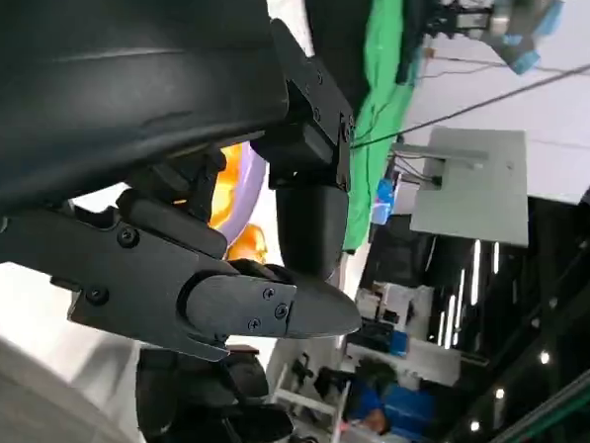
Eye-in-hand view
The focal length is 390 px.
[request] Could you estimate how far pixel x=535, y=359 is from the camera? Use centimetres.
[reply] 330
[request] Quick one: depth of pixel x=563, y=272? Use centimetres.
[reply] 330
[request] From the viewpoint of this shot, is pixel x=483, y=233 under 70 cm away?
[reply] No
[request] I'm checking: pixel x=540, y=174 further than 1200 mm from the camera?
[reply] Yes
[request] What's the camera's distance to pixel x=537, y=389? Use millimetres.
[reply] 3321
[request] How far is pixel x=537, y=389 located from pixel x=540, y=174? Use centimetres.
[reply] 238
